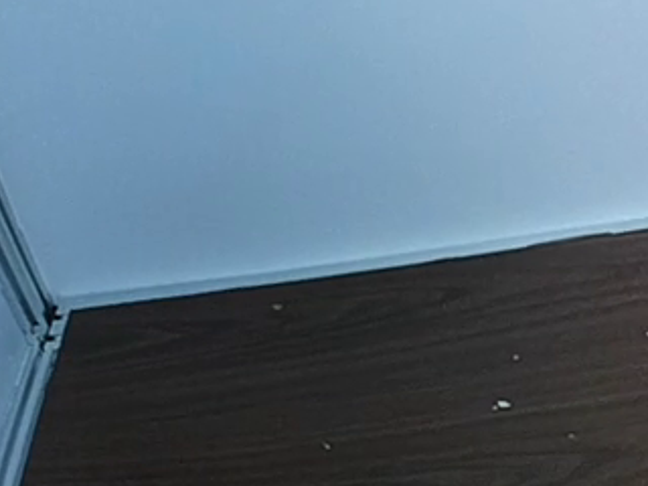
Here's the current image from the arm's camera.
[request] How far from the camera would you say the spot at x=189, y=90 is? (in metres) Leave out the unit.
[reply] 0.537
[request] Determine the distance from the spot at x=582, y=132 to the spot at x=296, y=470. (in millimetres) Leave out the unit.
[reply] 376
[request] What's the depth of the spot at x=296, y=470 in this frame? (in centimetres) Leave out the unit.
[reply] 44.5
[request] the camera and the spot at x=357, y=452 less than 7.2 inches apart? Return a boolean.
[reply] false
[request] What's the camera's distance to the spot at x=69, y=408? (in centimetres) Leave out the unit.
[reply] 51.7
